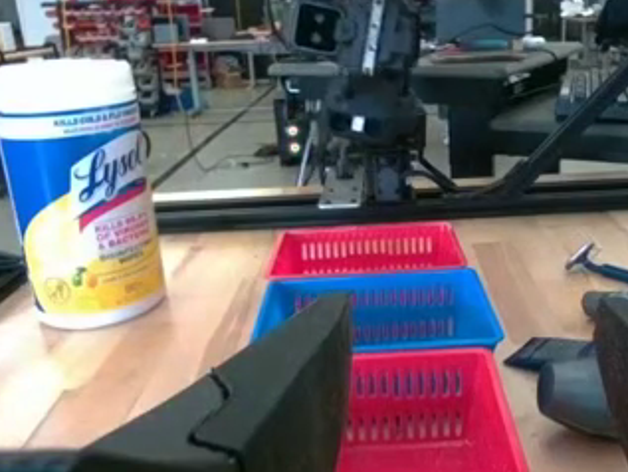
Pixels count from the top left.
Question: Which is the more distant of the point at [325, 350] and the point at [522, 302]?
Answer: The point at [522, 302]

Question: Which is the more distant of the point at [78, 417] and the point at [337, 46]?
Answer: The point at [337, 46]

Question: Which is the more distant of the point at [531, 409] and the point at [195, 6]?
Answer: The point at [195, 6]

